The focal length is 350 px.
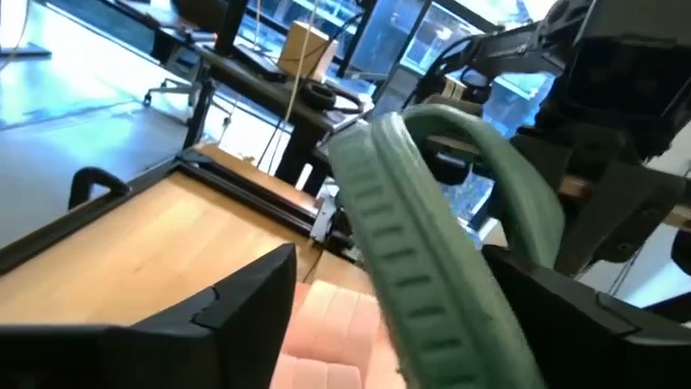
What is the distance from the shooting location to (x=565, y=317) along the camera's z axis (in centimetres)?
6.4

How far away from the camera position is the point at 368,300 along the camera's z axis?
13.27 inches

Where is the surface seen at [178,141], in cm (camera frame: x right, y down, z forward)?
(-119.5, -39.8, 244.4)

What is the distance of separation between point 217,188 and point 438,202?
0.703m

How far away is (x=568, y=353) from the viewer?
0.063 m

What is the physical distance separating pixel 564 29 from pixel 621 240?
175mm

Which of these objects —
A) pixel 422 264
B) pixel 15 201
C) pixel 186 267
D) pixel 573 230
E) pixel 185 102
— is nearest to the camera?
pixel 422 264

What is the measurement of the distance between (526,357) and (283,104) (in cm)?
95.7

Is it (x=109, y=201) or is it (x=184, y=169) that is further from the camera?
(x=184, y=169)

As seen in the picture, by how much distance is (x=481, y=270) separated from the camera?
0.233 ft

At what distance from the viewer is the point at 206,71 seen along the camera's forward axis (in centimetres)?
100.1

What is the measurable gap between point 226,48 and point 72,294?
2.709ft

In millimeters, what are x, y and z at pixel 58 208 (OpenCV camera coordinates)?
(-1276, 46, 1521)

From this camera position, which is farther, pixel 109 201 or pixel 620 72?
pixel 109 201

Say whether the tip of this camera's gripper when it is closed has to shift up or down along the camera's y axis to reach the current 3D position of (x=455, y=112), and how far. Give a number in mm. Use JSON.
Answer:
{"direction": "up", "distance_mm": 48}

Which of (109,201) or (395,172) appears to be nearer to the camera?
(395,172)

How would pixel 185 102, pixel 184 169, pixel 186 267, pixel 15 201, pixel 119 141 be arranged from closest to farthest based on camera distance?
pixel 186 267, pixel 184 169, pixel 15 201, pixel 119 141, pixel 185 102

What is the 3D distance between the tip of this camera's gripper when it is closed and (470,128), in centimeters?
5.3

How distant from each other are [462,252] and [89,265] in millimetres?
530

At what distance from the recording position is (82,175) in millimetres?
544

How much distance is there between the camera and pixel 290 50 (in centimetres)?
106.7

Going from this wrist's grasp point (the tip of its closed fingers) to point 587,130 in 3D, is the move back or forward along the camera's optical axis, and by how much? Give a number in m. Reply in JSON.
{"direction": "forward", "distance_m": 0.075}

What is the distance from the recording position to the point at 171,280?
49.4 cm

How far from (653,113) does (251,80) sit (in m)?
0.940

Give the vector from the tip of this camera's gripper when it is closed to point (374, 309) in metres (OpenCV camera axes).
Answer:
(0.014, 0.086, 0.218)

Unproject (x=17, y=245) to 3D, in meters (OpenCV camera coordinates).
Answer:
(-0.401, 0.058, 0.419)

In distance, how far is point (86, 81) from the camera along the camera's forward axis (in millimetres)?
2476
